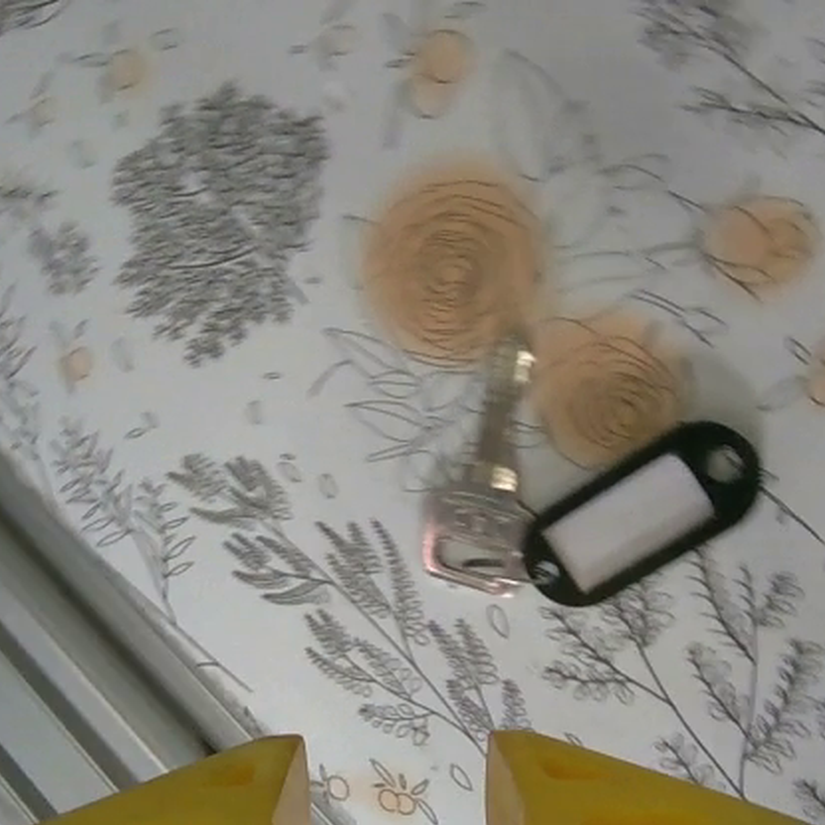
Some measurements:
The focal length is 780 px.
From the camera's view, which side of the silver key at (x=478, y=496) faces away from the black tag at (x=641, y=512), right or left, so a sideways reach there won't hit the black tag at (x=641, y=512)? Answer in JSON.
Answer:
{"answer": "left"}
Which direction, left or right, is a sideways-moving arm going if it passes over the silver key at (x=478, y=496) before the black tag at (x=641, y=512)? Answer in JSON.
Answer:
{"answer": "right"}
